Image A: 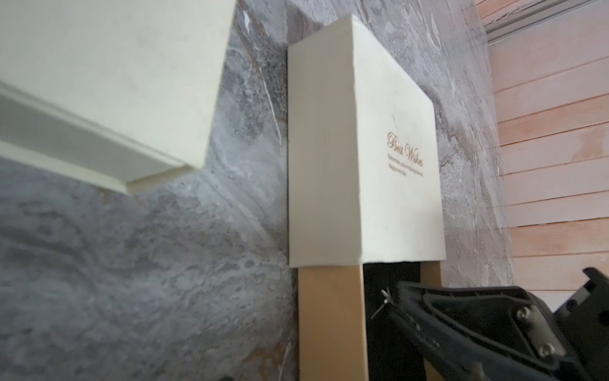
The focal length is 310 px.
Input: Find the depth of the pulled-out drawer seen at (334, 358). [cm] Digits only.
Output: 10.7
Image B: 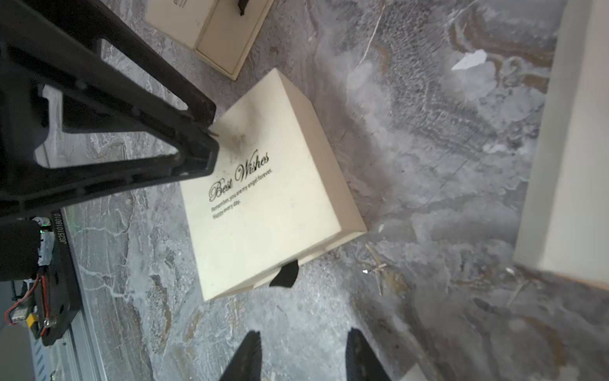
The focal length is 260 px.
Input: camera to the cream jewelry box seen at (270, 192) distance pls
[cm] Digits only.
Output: 11.6
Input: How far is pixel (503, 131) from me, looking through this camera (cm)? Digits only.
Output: 10.6
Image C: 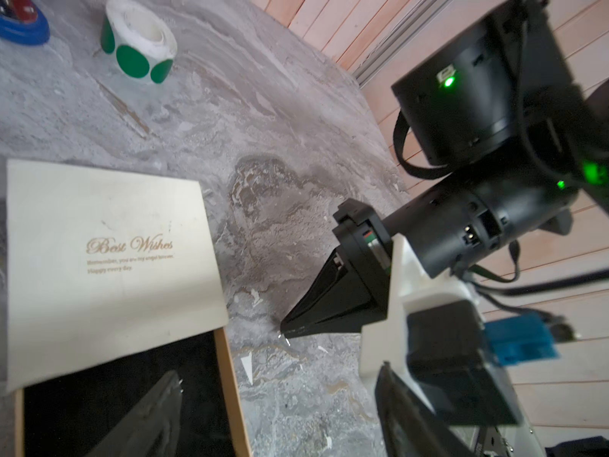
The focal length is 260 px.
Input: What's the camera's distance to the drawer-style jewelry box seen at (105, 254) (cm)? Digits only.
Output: 11.2
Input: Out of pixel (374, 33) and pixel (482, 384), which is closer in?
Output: pixel (482, 384)
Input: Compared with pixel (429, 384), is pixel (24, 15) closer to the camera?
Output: no
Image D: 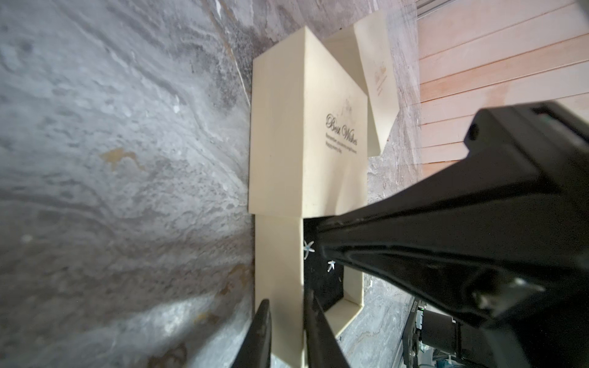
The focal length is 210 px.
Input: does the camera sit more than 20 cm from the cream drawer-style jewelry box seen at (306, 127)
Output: no
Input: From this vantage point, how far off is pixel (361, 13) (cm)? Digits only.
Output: 24.3
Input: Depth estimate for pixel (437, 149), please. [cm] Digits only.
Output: 64.6
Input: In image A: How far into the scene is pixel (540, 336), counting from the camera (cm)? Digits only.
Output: 12.2
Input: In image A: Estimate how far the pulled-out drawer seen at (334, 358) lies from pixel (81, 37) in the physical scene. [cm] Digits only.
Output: 10.3
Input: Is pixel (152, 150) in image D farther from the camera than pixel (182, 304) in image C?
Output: no
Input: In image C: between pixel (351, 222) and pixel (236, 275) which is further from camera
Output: pixel (236, 275)
